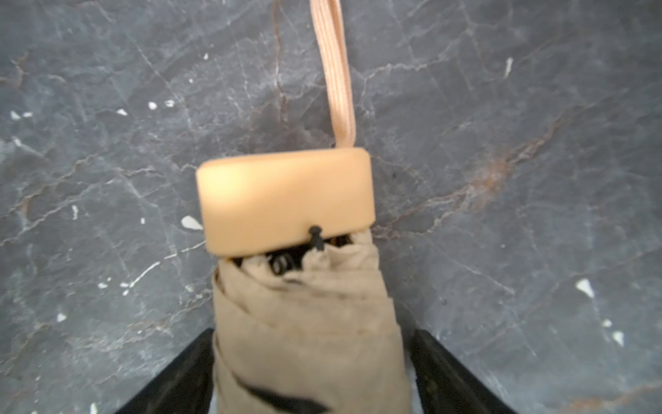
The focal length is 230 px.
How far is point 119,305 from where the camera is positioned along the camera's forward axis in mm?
105

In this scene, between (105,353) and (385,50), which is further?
(105,353)

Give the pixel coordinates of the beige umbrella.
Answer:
(300, 286)

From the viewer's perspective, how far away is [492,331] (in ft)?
0.317

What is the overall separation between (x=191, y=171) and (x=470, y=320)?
13.0 cm

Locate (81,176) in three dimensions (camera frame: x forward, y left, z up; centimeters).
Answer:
(9.9, 10.2, 1.3)

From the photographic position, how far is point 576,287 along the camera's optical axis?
0.304ft

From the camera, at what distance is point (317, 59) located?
8.9cm

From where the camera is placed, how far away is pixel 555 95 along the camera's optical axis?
8.5 centimetres

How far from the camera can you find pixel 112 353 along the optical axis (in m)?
0.108

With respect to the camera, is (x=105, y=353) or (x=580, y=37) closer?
(x=580, y=37)

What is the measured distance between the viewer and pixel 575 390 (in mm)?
97

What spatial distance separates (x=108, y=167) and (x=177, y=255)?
0.045 m

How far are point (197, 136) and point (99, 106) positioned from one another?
4.2 centimetres

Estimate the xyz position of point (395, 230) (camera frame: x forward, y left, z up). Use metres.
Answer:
(0.094, -0.031, -0.009)

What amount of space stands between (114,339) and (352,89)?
0.485 feet

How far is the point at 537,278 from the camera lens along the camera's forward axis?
0.093 m
